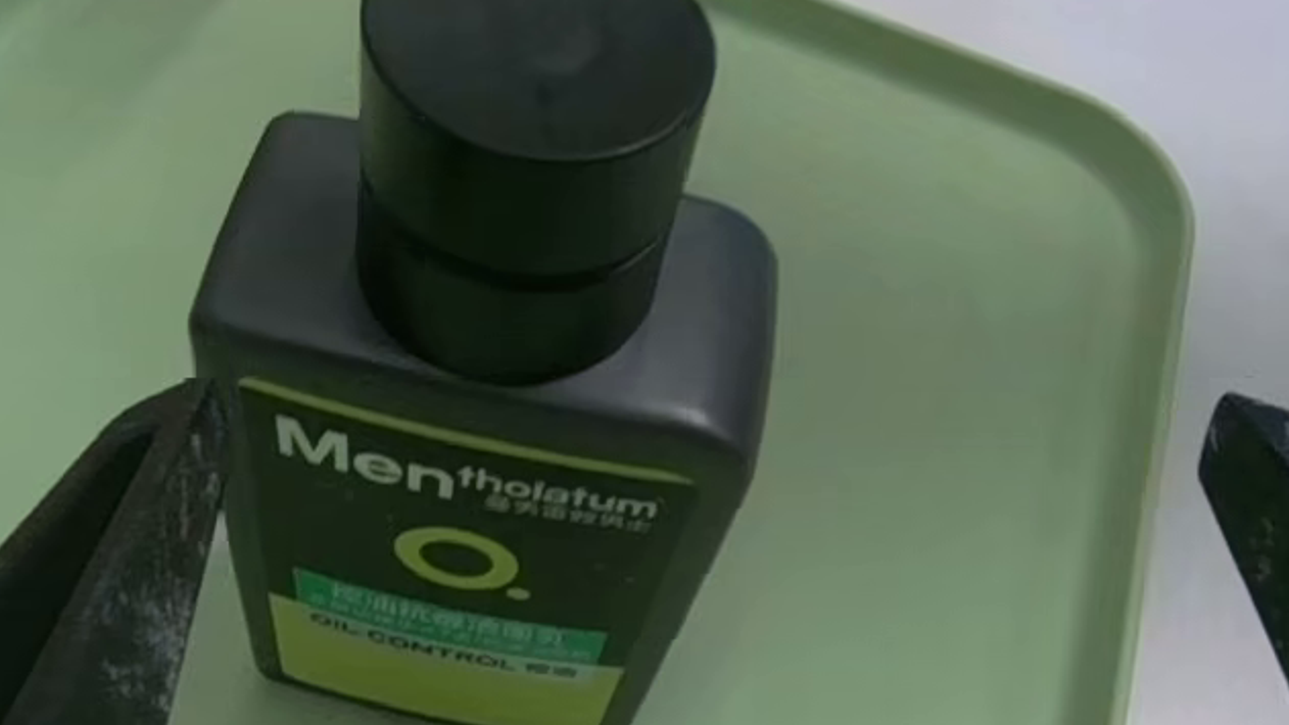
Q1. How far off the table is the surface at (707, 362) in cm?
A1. Its height is 10.3 cm.

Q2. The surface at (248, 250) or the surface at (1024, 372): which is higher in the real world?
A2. It's the surface at (248, 250).

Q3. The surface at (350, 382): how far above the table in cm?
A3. It's 9.9 cm up.

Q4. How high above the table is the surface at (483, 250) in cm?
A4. It's 12.2 cm up.

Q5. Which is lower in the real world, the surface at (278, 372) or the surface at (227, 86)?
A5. The surface at (227, 86) is lower.

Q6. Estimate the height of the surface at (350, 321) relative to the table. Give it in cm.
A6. Its height is 10.2 cm.

